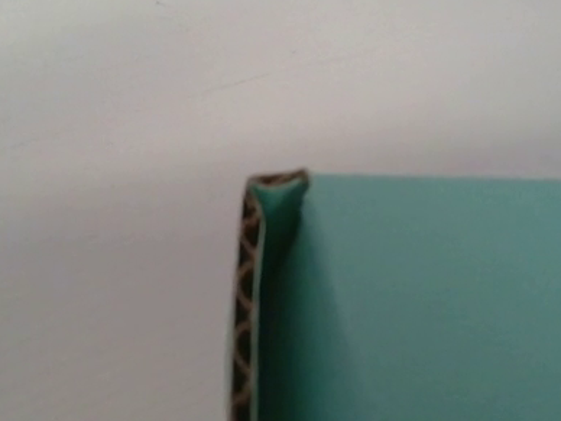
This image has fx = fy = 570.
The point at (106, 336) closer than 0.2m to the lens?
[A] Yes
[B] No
A
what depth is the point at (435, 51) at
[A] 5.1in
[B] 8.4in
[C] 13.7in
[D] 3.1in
B
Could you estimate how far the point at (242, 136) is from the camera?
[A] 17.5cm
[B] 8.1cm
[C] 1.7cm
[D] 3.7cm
A
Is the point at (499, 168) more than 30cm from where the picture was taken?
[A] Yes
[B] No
B
